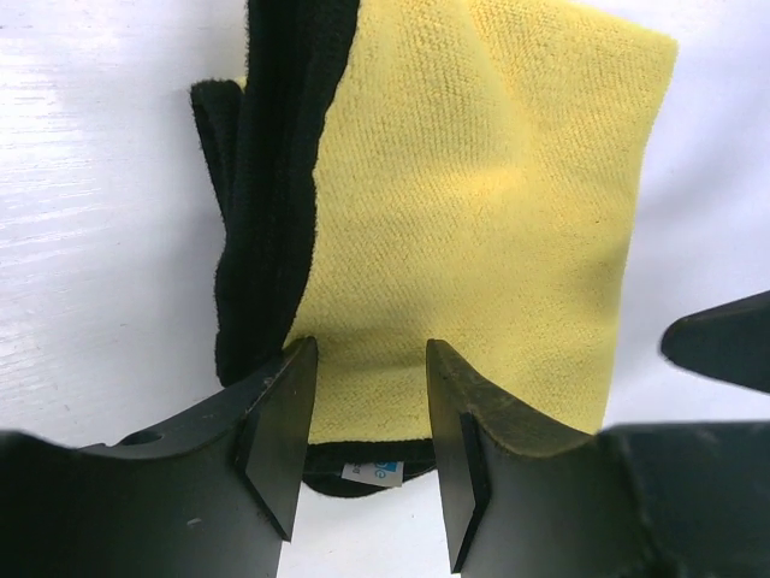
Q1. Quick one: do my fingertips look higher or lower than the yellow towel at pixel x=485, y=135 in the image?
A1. The fingertips are lower in the image.

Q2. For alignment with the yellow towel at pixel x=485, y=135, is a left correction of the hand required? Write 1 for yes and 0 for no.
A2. 0

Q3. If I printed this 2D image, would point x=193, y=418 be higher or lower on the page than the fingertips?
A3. Point x=193, y=418 is lower in the 2D image.

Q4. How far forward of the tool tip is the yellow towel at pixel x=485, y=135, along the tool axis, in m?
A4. Close to 0.043 metres.

